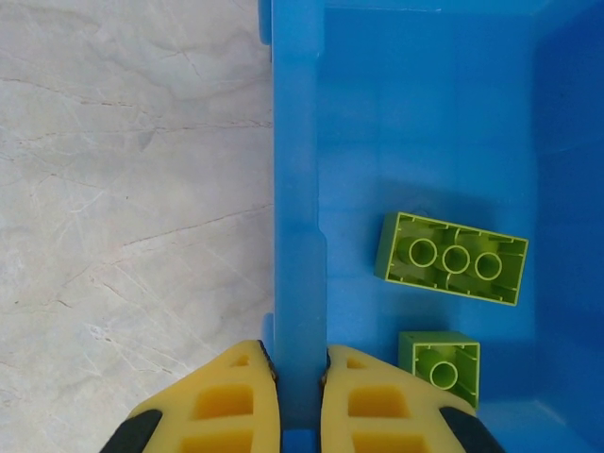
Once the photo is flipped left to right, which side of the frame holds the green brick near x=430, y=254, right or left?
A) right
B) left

B)

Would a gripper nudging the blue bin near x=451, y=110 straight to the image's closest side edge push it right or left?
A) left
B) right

B)

